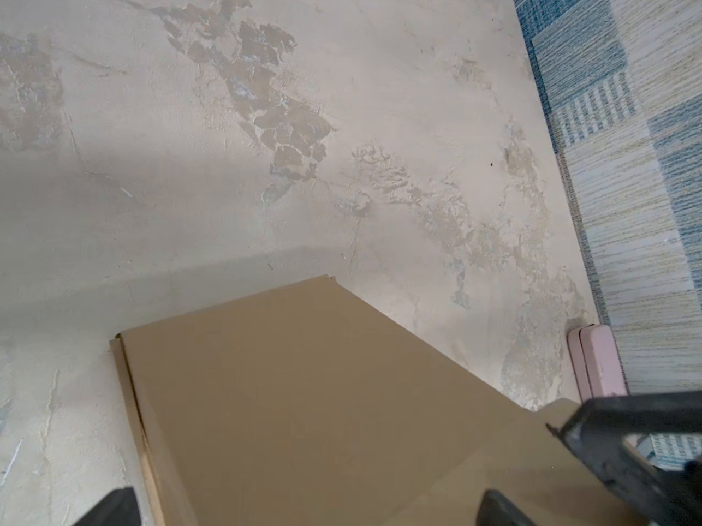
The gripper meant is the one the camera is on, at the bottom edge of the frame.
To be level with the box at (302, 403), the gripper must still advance 2.8 inches.
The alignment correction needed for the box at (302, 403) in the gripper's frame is 0.1 inches to the left and 1.2 inches down.
